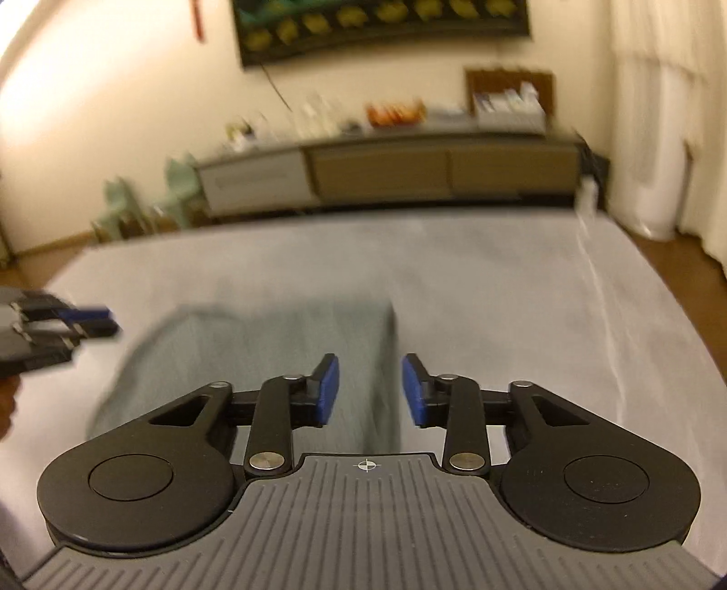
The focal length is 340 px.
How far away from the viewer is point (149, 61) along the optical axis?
4.493 ft

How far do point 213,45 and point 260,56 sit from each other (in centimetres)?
36.6

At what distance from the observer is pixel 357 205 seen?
1.491 m

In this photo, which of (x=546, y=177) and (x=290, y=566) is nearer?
(x=290, y=566)

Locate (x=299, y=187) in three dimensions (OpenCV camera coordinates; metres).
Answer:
(-0.338, -0.546, 1.496)

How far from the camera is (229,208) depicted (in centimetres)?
161.8

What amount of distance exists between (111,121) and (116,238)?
908 mm

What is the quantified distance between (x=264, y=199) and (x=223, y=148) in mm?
572

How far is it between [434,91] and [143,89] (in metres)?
1.825

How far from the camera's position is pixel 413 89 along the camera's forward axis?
1.434m

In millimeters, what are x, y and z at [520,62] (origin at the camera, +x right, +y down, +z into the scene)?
(729, -1181, 1228)

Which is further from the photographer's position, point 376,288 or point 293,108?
point 293,108

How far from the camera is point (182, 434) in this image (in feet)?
0.208

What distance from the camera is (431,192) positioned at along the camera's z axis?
54.95 inches

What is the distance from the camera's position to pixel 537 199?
4.278ft

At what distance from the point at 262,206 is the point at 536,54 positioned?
5.223ft

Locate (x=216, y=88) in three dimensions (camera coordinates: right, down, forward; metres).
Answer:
(-0.887, -1.240, 1.509)

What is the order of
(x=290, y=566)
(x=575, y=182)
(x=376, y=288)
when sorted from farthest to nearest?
(x=575, y=182) → (x=376, y=288) → (x=290, y=566)

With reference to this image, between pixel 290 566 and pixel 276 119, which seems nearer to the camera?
pixel 290 566

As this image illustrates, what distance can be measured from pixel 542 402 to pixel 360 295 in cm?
30.3

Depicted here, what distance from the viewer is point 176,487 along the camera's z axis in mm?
49

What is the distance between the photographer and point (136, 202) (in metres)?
2.029

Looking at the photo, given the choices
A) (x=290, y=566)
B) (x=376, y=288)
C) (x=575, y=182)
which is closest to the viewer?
(x=290, y=566)
